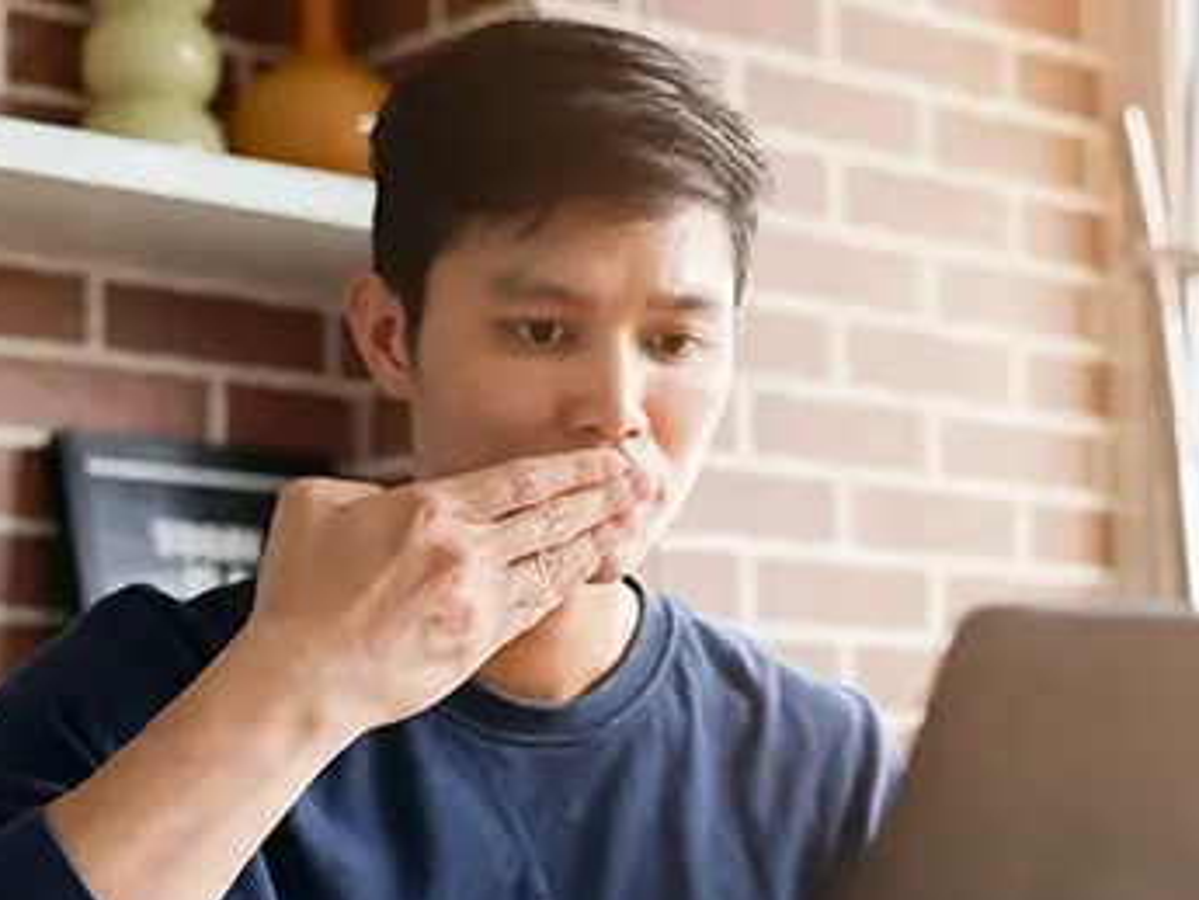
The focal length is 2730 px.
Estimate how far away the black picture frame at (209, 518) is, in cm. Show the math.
Edge pixels: (57, 503), (334, 473)
Actual size ≈ 23.7 cm
Size in the image = √((334 − 57)² + (503 − 473)²) = 279 px
Depth = focal length × actual size ÷ size in the image = 2730 × 23.7 ÷ 279 = 231.9 cm
